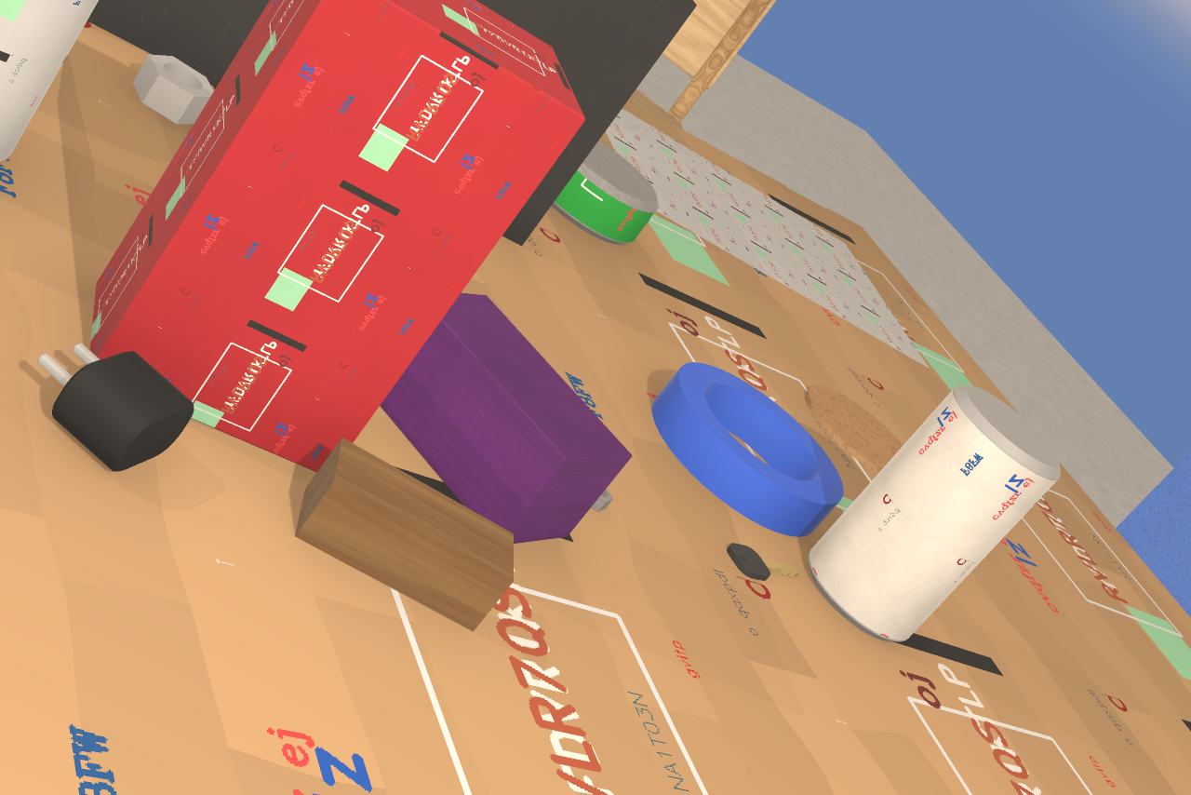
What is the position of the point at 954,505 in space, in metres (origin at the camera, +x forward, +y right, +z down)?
(0.784, 0.171, 0.052)

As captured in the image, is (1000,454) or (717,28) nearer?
(1000,454)

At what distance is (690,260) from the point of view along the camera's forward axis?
1.15 m

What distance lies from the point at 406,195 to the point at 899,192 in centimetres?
607.6

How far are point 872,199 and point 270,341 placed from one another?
556.5 cm

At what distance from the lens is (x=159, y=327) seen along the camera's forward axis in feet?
1.87

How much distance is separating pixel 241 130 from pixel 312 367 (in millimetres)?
95

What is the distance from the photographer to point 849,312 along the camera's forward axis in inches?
51.28

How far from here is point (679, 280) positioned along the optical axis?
1091 mm

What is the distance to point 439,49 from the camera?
535mm

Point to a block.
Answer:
(407,535)

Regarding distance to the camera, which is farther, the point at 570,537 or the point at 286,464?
the point at 570,537

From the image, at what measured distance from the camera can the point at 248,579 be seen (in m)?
0.54

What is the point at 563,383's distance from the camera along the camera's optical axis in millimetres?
699

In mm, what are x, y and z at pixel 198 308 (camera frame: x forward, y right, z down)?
(569, -137, -31)

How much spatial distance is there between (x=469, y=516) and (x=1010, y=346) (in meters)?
5.04

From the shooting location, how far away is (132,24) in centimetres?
82.8

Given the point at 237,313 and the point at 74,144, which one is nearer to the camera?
the point at 237,313
